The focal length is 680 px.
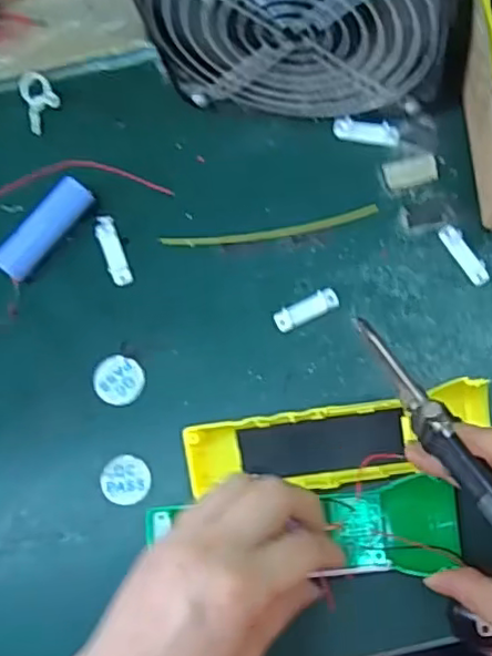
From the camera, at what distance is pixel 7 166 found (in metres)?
0.451

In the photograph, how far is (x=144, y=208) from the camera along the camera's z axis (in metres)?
0.433

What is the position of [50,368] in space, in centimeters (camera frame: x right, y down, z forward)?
(-11.0, 2.5, 41.3)

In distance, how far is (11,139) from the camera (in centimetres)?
45.6

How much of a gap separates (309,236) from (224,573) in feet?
0.716

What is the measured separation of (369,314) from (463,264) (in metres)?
0.062

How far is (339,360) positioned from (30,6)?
0.292 m

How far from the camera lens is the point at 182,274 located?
420mm

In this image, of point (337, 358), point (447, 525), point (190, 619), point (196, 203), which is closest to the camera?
point (190, 619)

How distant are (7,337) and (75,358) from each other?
4.3cm

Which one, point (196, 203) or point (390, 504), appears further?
point (196, 203)

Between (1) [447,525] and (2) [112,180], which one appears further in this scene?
(2) [112,180]

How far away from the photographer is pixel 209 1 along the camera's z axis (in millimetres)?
345

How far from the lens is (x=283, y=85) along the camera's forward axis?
0.396 metres

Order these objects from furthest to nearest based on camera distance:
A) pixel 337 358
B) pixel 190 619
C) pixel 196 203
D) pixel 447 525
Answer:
pixel 196 203, pixel 337 358, pixel 447 525, pixel 190 619

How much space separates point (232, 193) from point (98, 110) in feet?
0.336

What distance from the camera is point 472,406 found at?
358 mm

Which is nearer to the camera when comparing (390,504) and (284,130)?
(390,504)

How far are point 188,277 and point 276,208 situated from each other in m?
0.066

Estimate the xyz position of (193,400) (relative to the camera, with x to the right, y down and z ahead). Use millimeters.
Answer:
(-29, 43, 398)

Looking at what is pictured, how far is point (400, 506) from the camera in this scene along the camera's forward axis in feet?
1.155

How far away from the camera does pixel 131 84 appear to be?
46.0 centimetres

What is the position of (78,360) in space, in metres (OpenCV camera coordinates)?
(-0.094, 0.021, 0.412)
